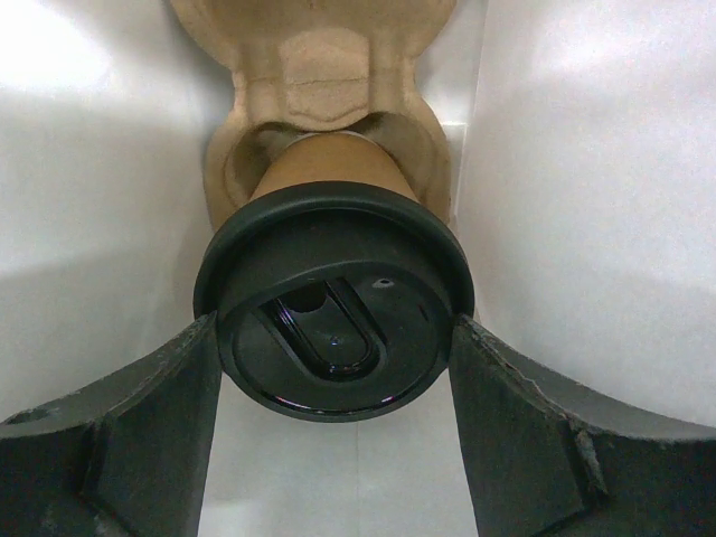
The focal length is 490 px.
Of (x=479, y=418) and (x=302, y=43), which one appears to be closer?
(x=479, y=418)

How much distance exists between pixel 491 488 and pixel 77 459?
8.1cm

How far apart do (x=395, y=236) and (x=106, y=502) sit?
0.314 ft

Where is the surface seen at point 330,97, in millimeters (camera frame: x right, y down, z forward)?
(-12, -71, 202)

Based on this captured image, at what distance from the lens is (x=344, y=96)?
0.202 m

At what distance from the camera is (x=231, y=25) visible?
0.610 feet

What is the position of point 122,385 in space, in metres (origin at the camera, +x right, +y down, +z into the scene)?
(-0.044, 0.022, 0.088)

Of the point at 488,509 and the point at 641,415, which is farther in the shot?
the point at 488,509

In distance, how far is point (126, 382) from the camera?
0.296ft

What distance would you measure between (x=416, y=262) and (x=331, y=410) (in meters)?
0.059

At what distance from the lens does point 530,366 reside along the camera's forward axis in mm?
102

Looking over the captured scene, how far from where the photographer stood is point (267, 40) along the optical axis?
0.625ft

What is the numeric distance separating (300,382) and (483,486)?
6.5 cm

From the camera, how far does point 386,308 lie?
5.60 inches

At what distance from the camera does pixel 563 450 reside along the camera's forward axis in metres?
0.071

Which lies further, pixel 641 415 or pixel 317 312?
pixel 317 312

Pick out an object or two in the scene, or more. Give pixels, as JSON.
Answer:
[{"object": "brown pulp carrier", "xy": [323, 67]}]

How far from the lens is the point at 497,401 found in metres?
0.100
